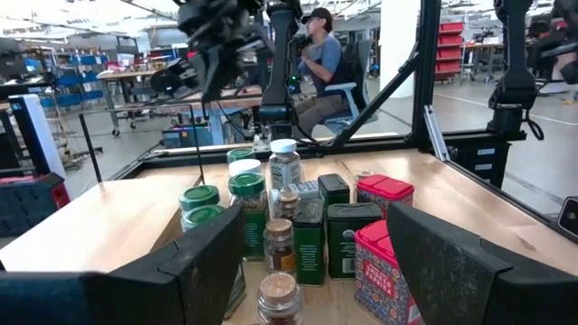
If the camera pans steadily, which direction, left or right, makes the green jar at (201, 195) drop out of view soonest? Right
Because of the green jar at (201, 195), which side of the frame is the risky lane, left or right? Left
